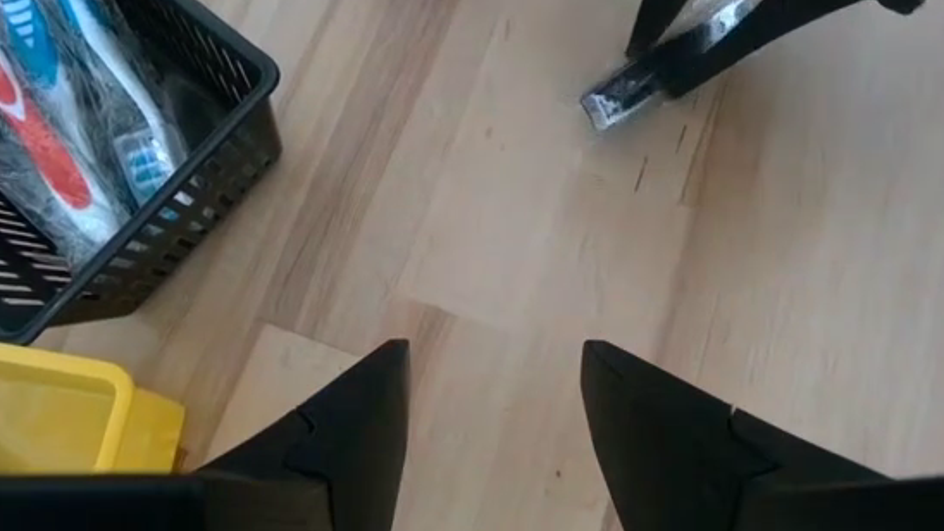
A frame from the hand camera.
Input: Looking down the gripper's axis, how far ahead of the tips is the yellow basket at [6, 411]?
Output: 7.5 centimeters in the pointing direction.
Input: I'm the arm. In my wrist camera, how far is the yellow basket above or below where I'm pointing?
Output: About 6.1 centimeters down.
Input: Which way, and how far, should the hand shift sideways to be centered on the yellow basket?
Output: About 17.2 centimeters to the left, I think.
